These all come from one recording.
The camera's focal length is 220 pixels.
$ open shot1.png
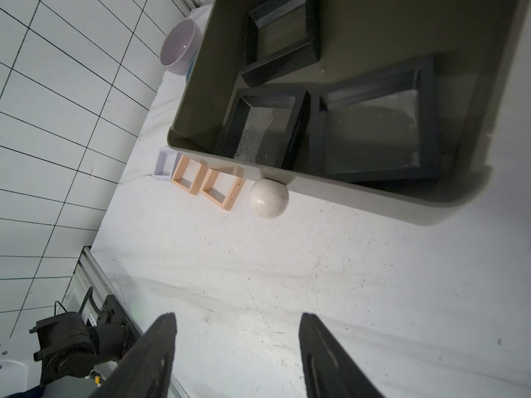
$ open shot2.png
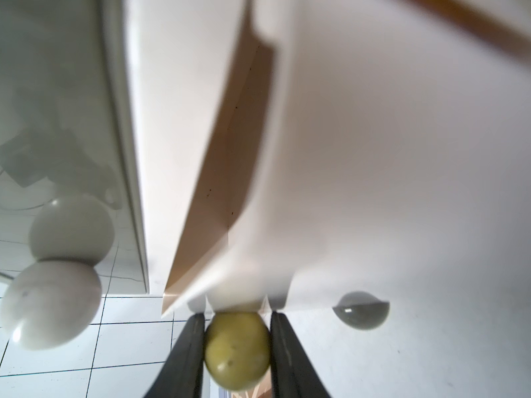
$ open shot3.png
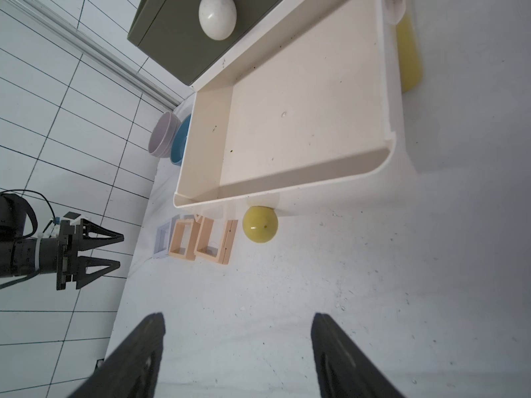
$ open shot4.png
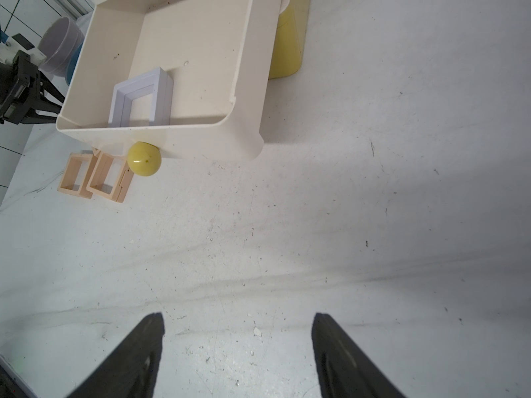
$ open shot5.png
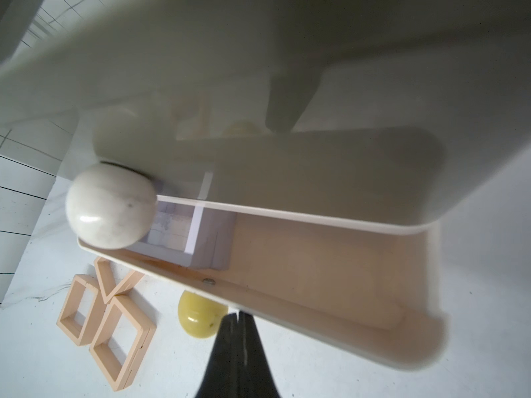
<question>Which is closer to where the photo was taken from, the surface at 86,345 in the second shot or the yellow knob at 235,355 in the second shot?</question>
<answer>the yellow knob at 235,355 in the second shot</answer>
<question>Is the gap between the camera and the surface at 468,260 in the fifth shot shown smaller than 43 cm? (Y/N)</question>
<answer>Y</answer>
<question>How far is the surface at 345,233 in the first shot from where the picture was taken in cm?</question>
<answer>29.8 cm</answer>
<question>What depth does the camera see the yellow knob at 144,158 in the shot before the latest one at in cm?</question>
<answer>17.9 cm</answer>
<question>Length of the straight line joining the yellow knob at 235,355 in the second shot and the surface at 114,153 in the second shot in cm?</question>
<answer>7.4 cm</answer>
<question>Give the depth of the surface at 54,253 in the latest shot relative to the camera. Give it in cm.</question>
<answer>36.0 cm</answer>
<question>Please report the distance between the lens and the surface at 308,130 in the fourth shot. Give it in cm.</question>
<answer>25.7 cm</answer>
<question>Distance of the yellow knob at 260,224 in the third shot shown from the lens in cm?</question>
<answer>17.3 cm</answer>
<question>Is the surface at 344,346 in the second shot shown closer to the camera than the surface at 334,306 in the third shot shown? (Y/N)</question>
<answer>Y</answer>
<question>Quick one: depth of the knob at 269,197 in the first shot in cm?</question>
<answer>15.1 cm</answer>
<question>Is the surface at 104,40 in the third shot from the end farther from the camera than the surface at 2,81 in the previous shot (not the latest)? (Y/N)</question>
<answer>Y</answer>
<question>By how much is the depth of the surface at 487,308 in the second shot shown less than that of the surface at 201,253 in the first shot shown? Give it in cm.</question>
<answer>28.0 cm</answer>
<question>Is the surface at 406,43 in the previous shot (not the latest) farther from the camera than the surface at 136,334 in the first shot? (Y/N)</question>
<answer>N</answer>
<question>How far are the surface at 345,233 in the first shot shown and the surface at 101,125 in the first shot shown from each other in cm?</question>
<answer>60.6 cm</answer>
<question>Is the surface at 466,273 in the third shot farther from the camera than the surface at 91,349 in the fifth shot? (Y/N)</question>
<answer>N</answer>
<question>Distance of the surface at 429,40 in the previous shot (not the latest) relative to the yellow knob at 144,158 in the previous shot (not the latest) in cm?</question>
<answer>29.6 cm</answer>
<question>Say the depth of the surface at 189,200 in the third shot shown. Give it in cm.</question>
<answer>23.6 cm</answer>
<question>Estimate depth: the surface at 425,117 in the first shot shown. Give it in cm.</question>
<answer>12.4 cm</answer>
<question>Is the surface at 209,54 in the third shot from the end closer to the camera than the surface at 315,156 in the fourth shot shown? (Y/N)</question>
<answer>Y</answer>
